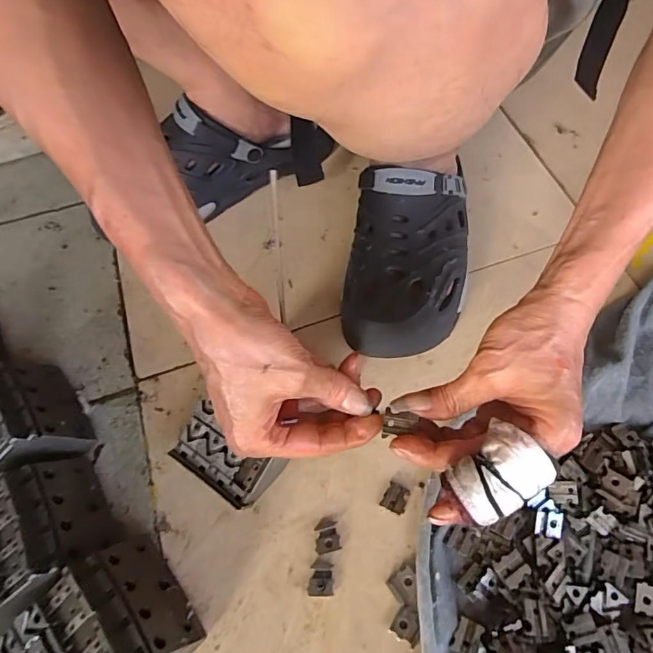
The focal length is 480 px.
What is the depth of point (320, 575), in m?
0.36
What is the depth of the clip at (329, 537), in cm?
37.9
